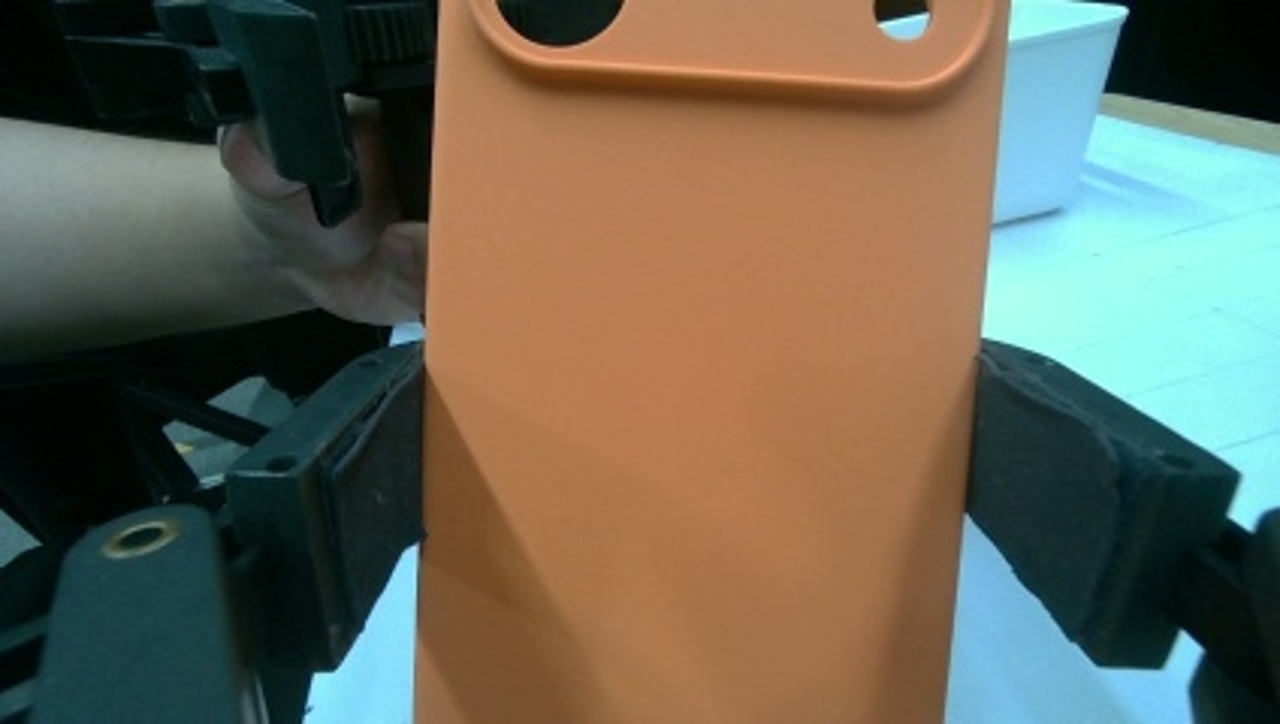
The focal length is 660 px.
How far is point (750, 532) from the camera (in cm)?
7.9
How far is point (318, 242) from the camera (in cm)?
21.0
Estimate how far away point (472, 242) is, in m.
0.078
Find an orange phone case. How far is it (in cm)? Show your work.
Location: (713, 182)
Edge pixels: (426, 353), (972, 369)
Span in the image = √((972 − 426)² + (369 − 353)²) = 546 px
Physical span ≈ 6.5 cm
Distance from the camera = focal length × physical span / span in the image = 660 × 6.5 / 546 = 7.9 cm
